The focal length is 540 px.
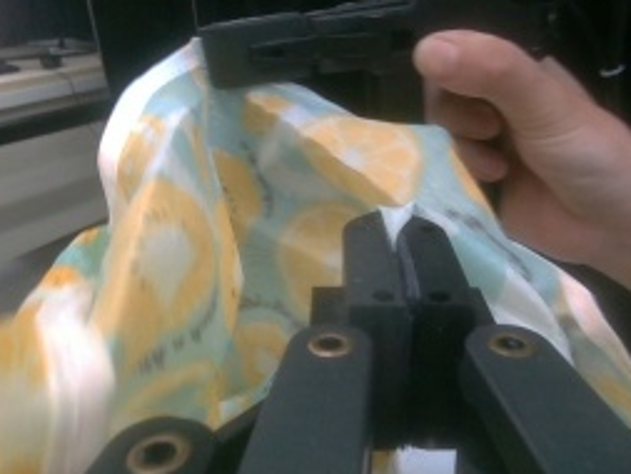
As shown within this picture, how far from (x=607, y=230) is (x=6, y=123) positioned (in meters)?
1.15

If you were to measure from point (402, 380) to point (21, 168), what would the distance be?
166.9cm

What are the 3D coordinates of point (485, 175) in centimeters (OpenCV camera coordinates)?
(7.5, -2.7, 23.5)

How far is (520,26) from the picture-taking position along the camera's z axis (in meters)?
0.20

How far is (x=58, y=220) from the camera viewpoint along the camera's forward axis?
1650mm

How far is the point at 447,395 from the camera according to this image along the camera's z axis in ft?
0.27

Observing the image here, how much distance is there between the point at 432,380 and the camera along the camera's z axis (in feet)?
0.27

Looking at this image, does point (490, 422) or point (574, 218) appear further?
point (574, 218)

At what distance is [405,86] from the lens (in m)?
0.21

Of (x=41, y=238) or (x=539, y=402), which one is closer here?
(x=539, y=402)

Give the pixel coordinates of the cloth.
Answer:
(220,263)

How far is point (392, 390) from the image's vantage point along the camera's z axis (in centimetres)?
7.9

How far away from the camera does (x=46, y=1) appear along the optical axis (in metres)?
1.74

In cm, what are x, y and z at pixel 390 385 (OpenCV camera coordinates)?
(1.1, 2.2, 7.9)

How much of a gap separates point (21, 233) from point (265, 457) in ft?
5.64

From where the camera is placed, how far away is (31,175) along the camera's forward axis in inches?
60.75

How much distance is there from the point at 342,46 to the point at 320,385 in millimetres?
161

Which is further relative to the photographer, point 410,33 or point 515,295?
point 410,33
